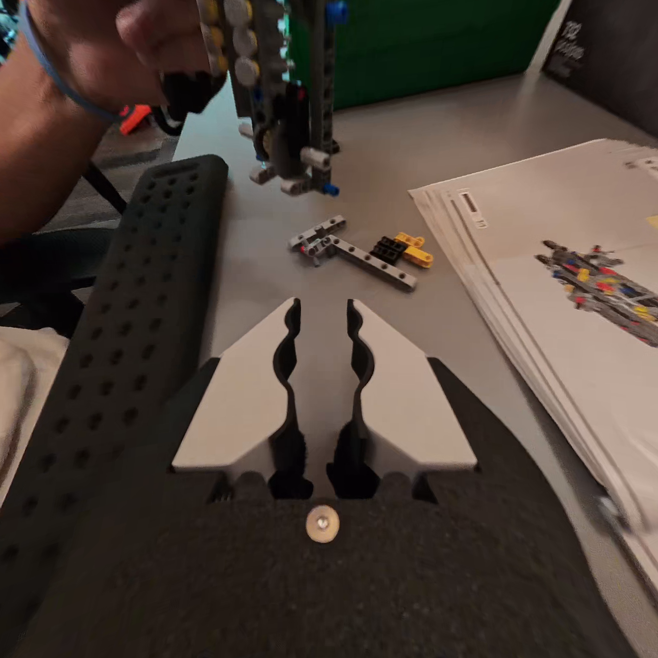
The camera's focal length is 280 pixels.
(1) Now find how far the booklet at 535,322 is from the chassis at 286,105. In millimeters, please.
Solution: About 192 millimeters, straight-line.
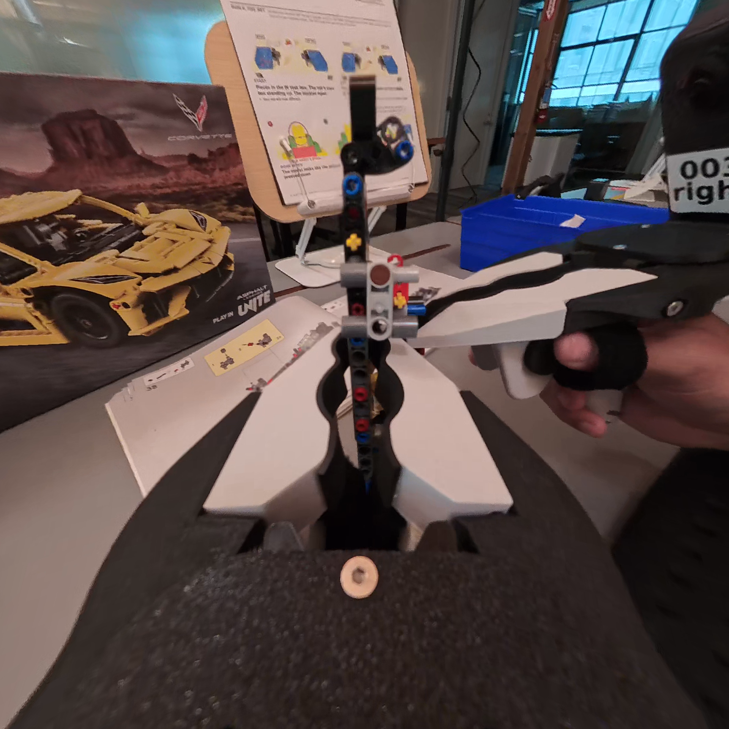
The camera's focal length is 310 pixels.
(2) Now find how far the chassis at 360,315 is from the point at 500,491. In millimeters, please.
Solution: About 68 millimeters, straight-line.
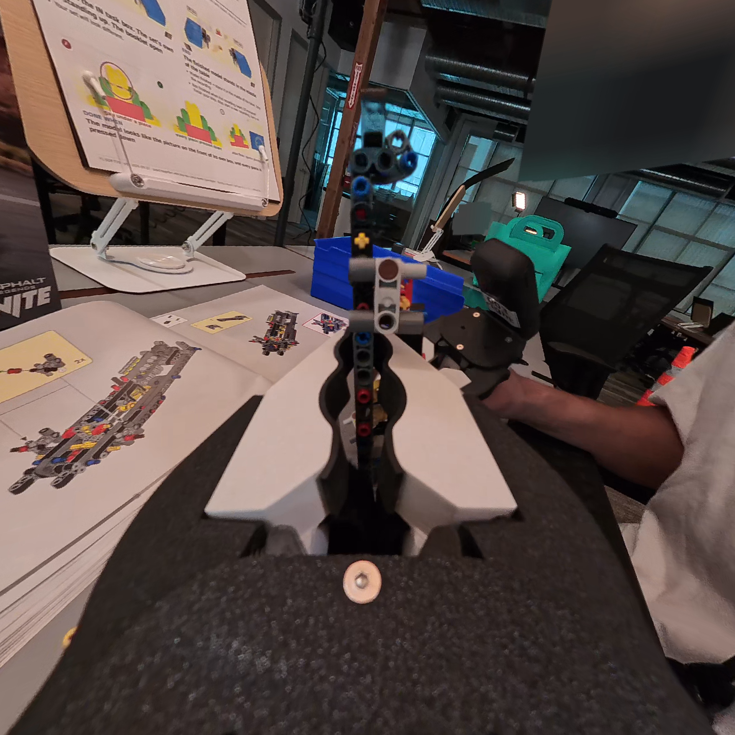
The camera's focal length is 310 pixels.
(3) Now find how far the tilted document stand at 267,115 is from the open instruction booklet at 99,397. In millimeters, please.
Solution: About 511 millimeters, straight-line.
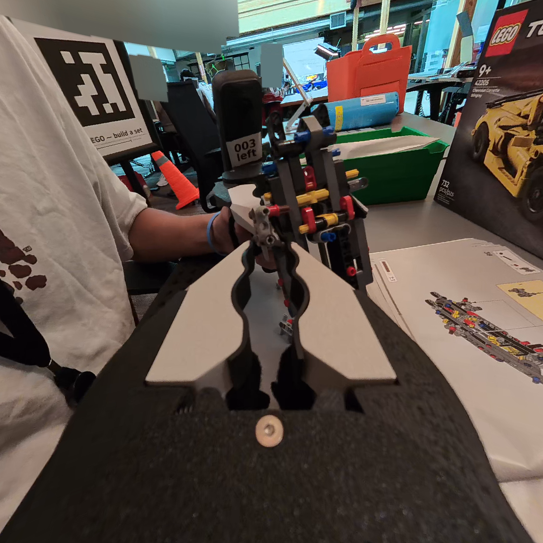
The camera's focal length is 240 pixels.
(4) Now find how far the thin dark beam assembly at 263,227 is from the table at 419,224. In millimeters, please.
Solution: About 384 millimeters, straight-line.
